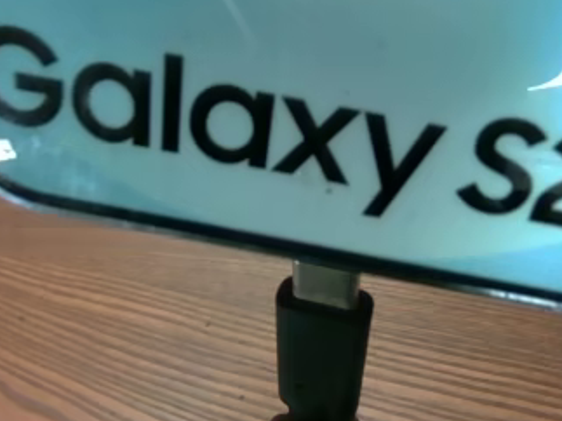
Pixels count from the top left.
Find the difference in distance from the camera, pixel (47, 418) versus pixel (242, 355). [cm]
Answer: ~10.0 centimeters
Find the difference in distance from the camera, pixel (267, 390) versus pixel (521, 320). [cm]
Answer: ~7.9 centimeters
Find the difference in distance from the camera, pixel (21, 369) versus pixel (183, 260). [cm]
Answer: ~9.0 centimeters
